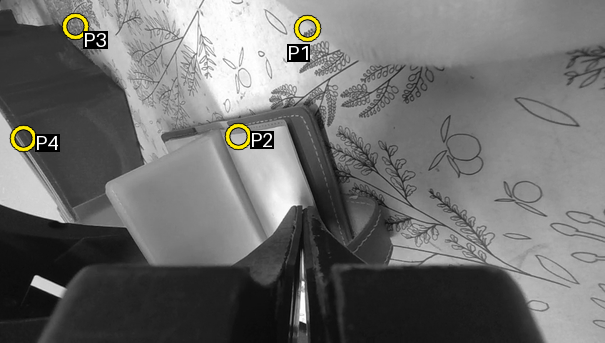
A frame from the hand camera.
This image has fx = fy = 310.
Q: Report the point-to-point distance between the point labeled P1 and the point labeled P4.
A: I get 9.2 in.
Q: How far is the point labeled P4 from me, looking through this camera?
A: Depth: 8.6 in.
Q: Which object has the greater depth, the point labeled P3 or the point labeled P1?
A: The point labeled P3 sits farther back.
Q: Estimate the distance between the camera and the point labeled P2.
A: Its depth is about 6.1 in.
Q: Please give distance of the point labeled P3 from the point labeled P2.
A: Straight line: 9.0 in.
